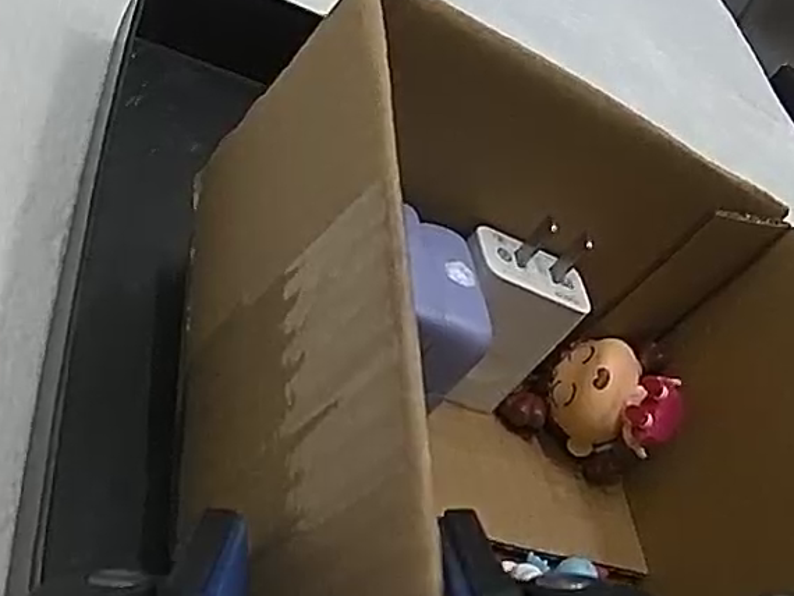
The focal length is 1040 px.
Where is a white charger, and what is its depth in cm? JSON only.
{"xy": [532, 291], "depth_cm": 27.2}
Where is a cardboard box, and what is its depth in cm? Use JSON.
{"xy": [779, 486], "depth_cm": 26.2}
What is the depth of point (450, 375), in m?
0.254
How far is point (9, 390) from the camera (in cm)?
23.4
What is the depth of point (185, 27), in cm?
34.7
